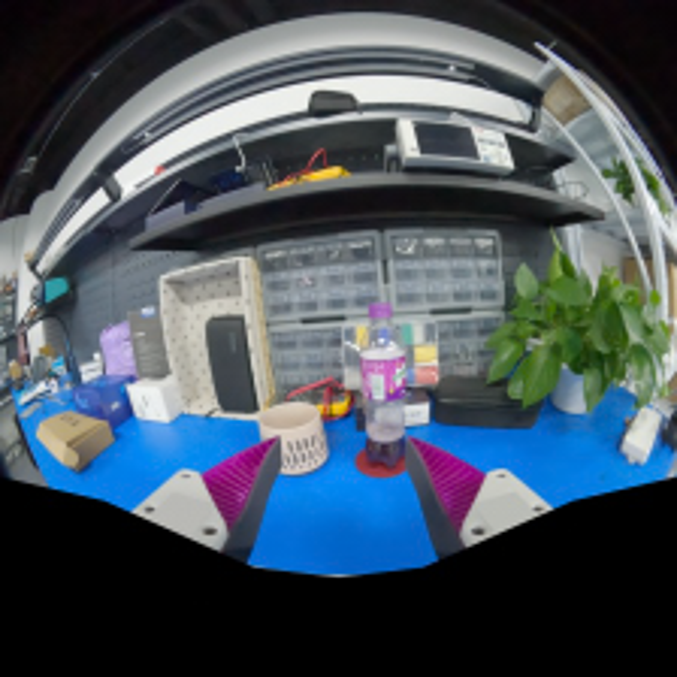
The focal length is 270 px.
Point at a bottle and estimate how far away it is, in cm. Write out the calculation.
Position in the image: (385, 364)
Endpoints: (364, 385), (403, 385)
Size in the image = 403 - 364 = 39 px
Physical size ~ 5.0 cm
Depth = focal length * physical size / size in the image = 270 * 5.0 / 39 = 34.6 cm
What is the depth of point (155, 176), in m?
0.51
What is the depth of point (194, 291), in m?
0.59
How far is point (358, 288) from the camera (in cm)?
55.6
